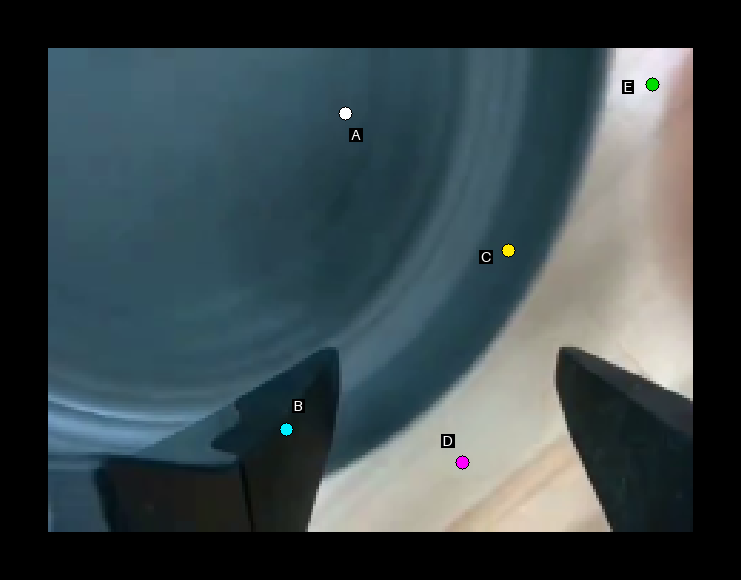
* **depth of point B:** 7.3 cm
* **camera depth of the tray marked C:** 13.3 cm
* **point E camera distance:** 11.5 cm
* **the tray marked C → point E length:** 6.1 cm
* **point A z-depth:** 12.8 cm
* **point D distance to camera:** 15.4 cm
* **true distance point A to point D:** 12.4 cm
